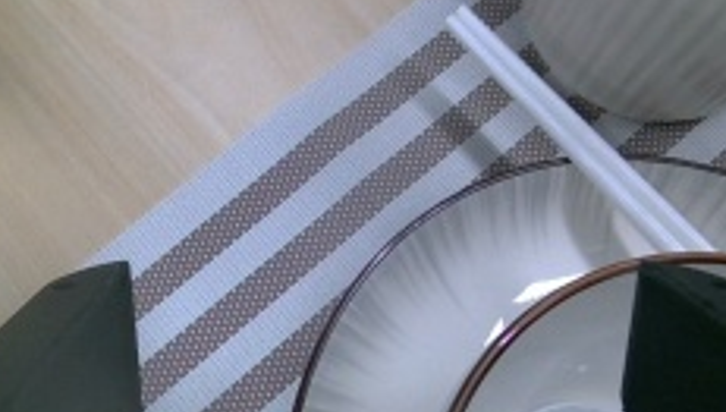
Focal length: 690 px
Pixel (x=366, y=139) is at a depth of 22.4 centimeters.
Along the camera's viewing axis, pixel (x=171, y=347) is 20.3 centimeters out.
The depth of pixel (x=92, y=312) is 7.8 centimeters.
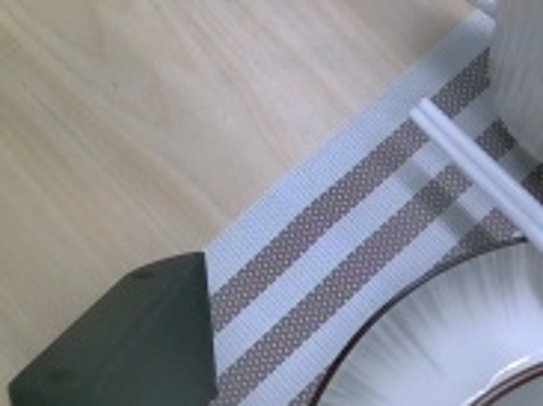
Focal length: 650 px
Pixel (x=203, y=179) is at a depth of 24.3 centimeters.
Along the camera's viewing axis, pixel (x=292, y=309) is 22.1 centimeters out.
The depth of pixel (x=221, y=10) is 26.2 centimeters.
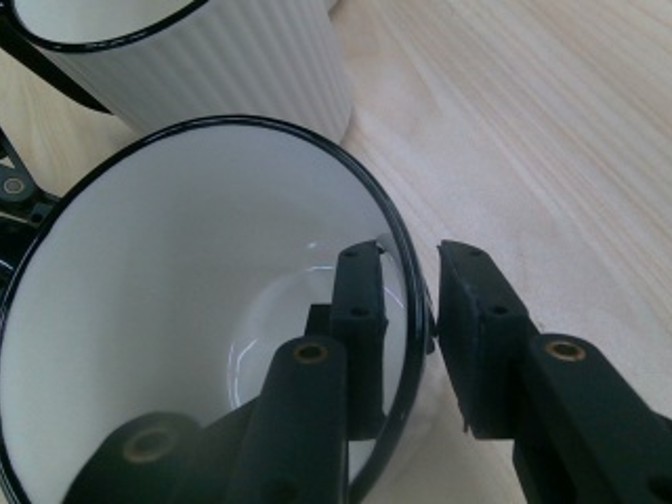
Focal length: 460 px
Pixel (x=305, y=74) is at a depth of 16.0 centimeters.
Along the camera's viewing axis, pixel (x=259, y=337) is 17.1 centimeters out.
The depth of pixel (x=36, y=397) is 8.0 centimeters.
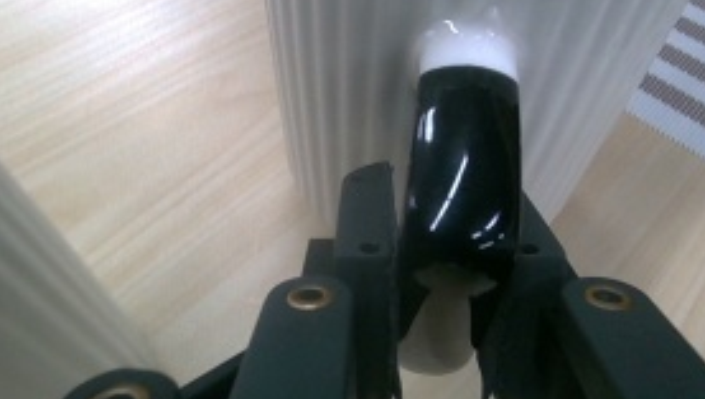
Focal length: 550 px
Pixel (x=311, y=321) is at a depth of 6.7 centimeters.
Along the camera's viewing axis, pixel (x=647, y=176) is 18.7 centimeters out.
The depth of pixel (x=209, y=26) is 22.9 centimeters.
